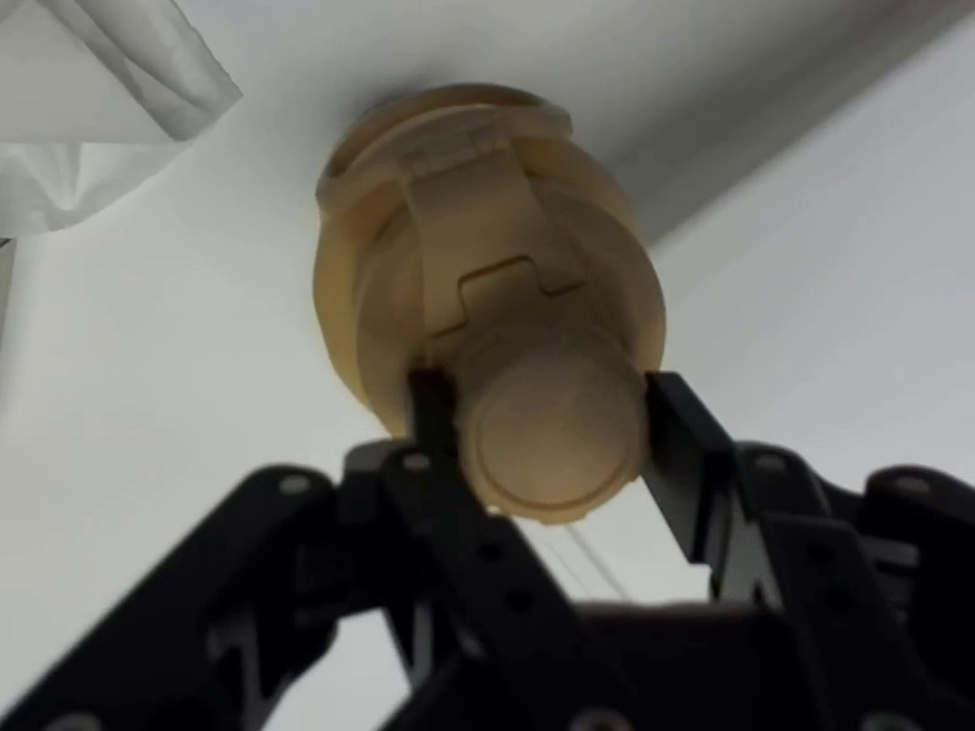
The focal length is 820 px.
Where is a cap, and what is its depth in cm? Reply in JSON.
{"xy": [553, 453], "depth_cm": 15.1}
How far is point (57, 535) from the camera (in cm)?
44.5
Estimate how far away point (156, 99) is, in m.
0.36
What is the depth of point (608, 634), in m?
0.09
